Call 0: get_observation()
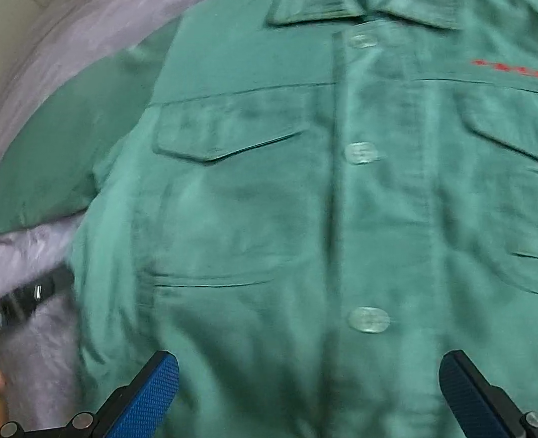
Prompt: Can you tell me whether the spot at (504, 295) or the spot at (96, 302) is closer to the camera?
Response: The spot at (504, 295) is closer to the camera.

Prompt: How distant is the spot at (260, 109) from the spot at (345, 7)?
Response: Best guess: 12.8 centimetres.

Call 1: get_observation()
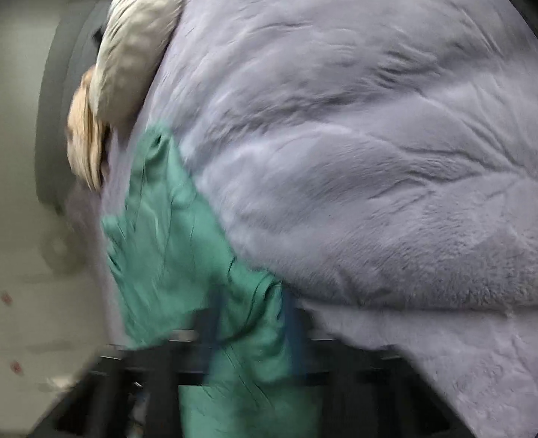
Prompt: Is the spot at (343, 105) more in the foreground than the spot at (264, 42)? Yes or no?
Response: Yes

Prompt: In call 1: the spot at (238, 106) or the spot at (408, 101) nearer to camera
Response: It's the spot at (408, 101).

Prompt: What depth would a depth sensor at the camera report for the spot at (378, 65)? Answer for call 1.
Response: Estimated at 7.8 centimetres.

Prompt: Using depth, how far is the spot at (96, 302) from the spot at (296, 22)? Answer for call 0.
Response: I'd say 29.6 centimetres.

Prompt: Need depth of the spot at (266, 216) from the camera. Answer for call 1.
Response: Depth: 12.7 centimetres.

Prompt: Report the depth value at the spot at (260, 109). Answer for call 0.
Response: Around 22.6 centimetres.

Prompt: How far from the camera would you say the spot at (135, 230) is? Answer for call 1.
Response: Maybe 25.9 centimetres.

